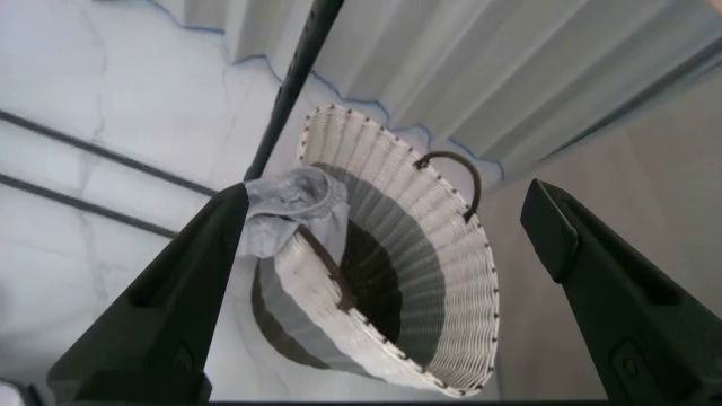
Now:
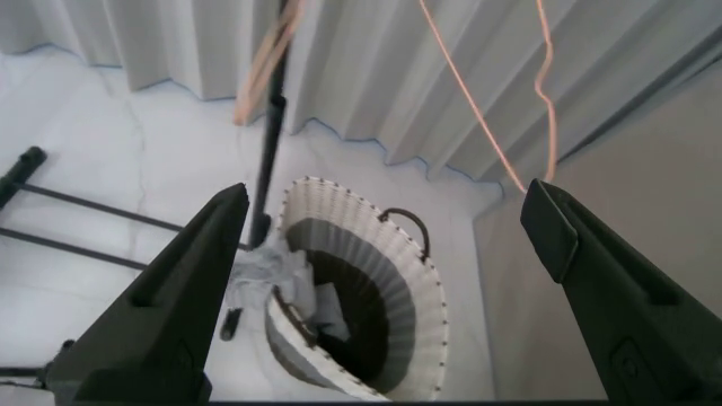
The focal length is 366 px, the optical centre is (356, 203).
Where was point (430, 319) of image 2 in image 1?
[471, 288]
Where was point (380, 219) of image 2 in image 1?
[417, 165]
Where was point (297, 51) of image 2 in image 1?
out of view
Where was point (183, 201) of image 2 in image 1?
[150, 138]
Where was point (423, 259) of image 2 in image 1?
[467, 217]
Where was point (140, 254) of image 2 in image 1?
[92, 193]
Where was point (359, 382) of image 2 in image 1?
[404, 357]
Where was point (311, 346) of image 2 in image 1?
[346, 309]
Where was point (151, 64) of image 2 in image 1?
out of view
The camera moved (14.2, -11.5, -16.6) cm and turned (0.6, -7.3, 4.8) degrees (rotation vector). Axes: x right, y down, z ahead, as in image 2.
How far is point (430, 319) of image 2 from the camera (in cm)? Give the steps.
In image 1: (471, 288)
Lens distortion: small
Without the rotation = (471, 288) rotated by (-0.6, 7.3, -4.8) degrees = (532, 284)
Shift in x = 532 − 430 = 102 px
Pixels from centre = 532 − 356 = 176 px
Depth = (focal length × move right − pixels from centre × move ahead) ÷ shift = (366 × 14.2 − 176 × (-16.6)) ÷ 102 = (5197.2 − (-2921.6)) ÷ 102 = 8118.8 ÷ 102 = 79.6 cm
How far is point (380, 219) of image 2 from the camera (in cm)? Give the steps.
In image 1: (417, 165)
Lens distortion: small
Without the rotation = (417, 165) rotated by (-0.6, 7.3, -4.8) degrees = (463, 161)
Shift in x = 463 − 380 = 83 px
Pixels from centre = 463 − 356 = 107 px
Depth = (focal length × move right − pixels from centre × move ahead) ÷ shift = (366 × 14.2 − 107 × (-16.6)) ÷ 83 = (5197.2 − (-1776.2)) ÷ 83 = 6973.4 ÷ 83 = 84.0 cm
